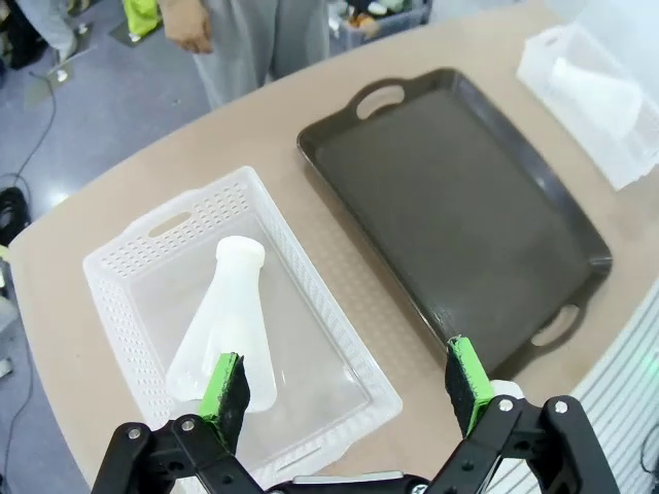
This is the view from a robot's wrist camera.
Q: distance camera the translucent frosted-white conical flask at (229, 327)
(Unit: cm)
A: 32.4 centimetres
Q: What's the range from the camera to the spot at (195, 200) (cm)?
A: 36.8 centimetres
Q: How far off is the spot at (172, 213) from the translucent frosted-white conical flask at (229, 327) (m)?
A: 0.136 metres
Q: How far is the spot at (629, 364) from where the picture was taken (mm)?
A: 394 millimetres
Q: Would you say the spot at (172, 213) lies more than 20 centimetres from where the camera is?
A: yes
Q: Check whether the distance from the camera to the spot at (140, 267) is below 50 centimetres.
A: yes
